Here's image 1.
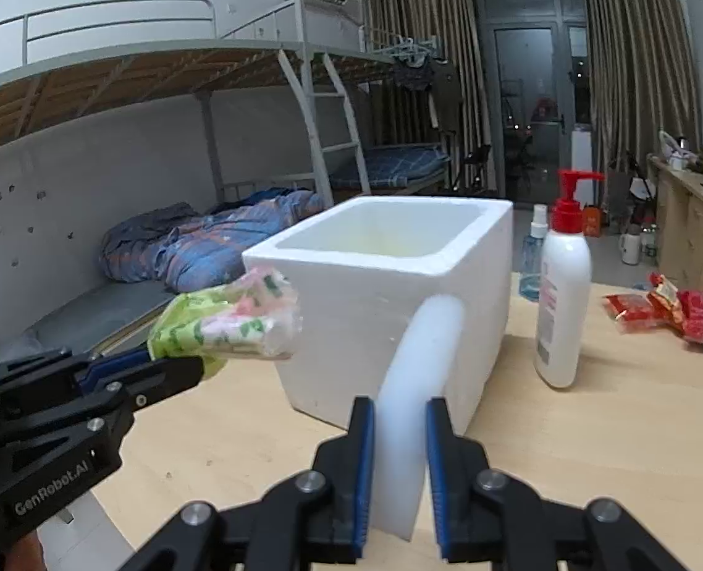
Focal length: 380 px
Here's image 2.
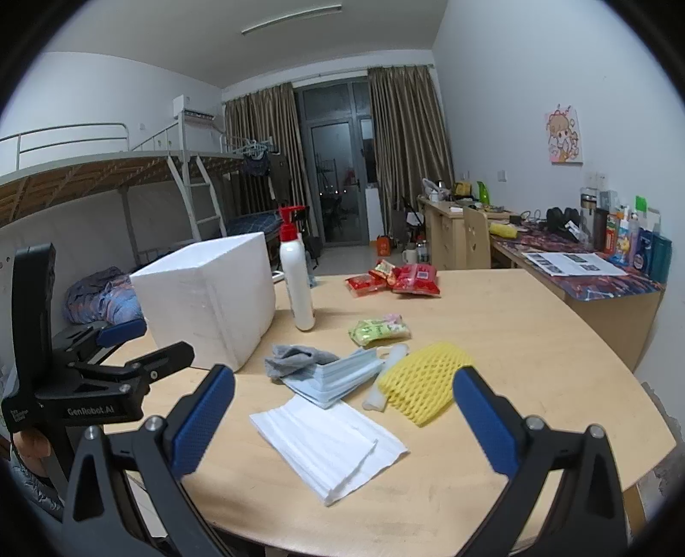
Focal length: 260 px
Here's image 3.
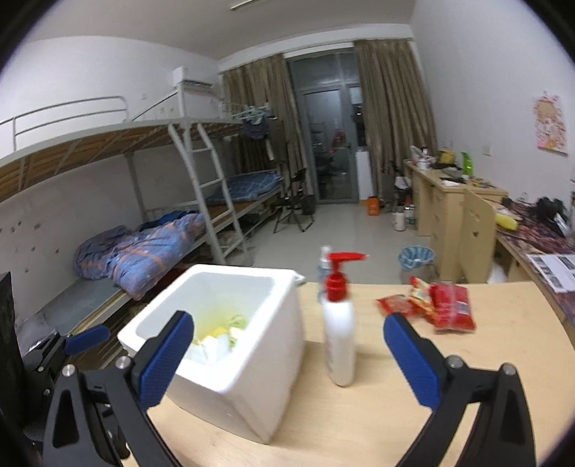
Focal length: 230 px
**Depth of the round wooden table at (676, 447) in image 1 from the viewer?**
About 0.20m.

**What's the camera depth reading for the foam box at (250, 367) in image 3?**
About 0.17m.

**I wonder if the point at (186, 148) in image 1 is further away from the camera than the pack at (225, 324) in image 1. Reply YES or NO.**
YES.

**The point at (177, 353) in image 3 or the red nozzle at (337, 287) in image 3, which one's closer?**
The point at (177, 353) in image 3.

